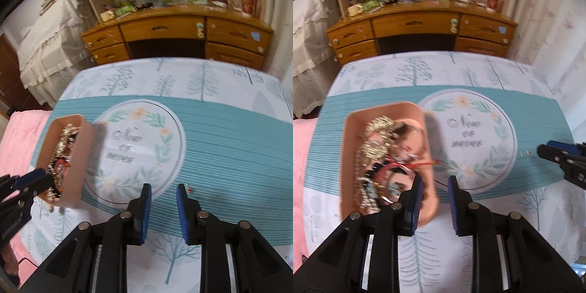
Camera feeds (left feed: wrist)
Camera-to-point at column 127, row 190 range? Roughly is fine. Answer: Roughly 8 inches from the viewpoint.
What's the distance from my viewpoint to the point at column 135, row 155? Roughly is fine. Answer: Maybe 9 inches.
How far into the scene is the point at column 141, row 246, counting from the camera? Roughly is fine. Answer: Its depth is about 6 inches.
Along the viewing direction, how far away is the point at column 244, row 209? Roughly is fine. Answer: 6 inches from the camera.
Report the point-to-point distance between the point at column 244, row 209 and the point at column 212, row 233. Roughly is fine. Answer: My estimate is 6 inches.
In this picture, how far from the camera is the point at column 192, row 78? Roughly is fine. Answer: Approximately 10 inches.
